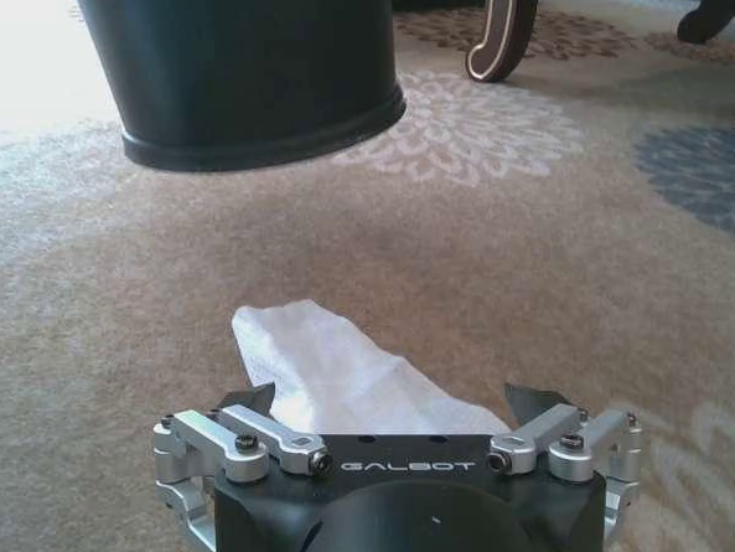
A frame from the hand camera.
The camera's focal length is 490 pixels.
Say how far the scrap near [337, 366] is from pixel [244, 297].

It comes to 108mm.

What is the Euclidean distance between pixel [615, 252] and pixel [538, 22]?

They're about 1059mm apart.

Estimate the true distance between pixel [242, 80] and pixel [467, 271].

Approximately 241mm.

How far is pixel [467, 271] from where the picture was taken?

Depth: 430mm.

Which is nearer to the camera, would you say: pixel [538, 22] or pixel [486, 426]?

It's pixel [486, 426].

